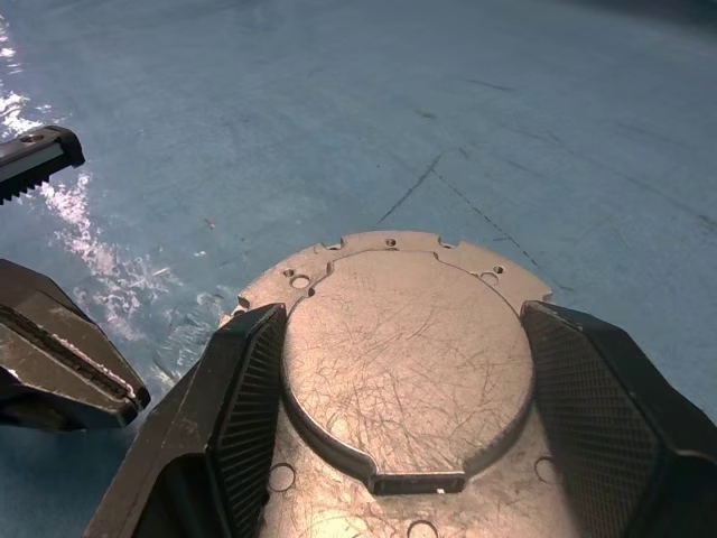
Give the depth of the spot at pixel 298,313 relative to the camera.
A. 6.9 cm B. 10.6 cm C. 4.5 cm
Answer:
B
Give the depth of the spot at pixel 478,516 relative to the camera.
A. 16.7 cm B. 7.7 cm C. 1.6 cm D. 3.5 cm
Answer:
B
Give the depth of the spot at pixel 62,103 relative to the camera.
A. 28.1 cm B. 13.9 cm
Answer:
A
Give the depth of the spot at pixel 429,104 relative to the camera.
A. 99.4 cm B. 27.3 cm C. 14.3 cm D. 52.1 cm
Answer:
B
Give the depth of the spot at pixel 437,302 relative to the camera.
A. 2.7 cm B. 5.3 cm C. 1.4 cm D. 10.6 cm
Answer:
D
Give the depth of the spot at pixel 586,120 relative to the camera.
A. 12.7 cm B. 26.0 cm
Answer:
B
